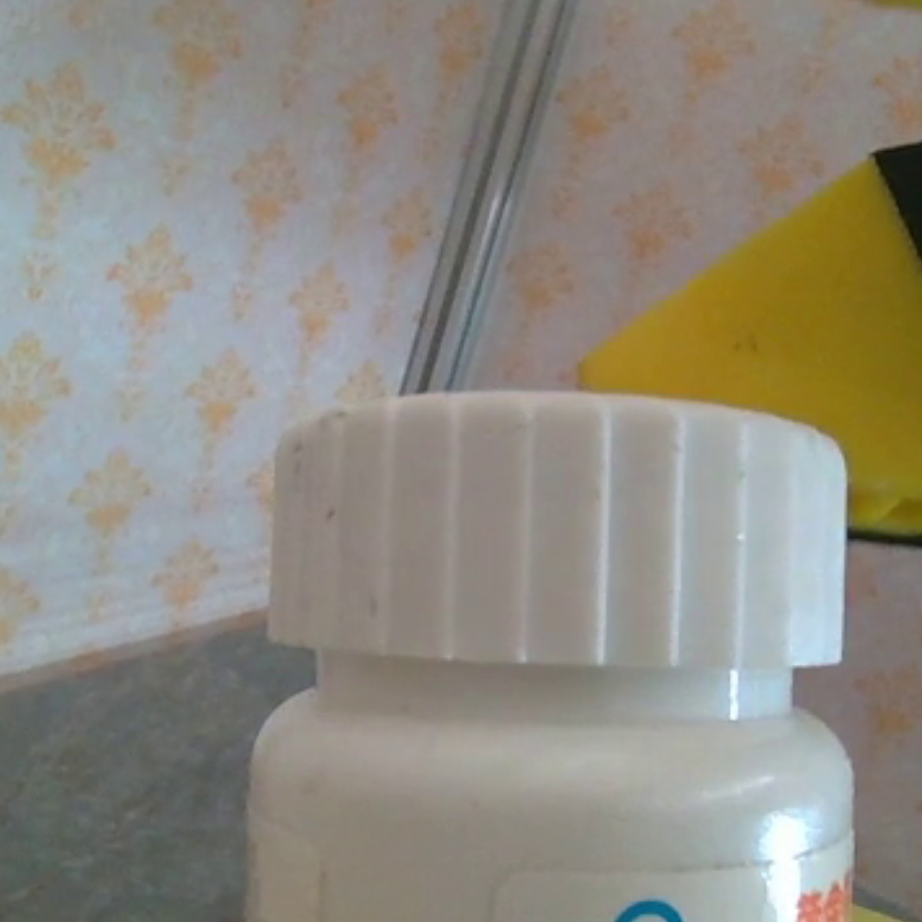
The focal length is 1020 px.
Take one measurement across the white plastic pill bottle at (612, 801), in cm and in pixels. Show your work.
Physical size ≈ 3.8 cm
Endpoints: (249, 801), (850, 801)
Size in pixels = 850 − 249 = 601 px
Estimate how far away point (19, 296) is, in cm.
48.3
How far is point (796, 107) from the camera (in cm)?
66.5
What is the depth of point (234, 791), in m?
0.527
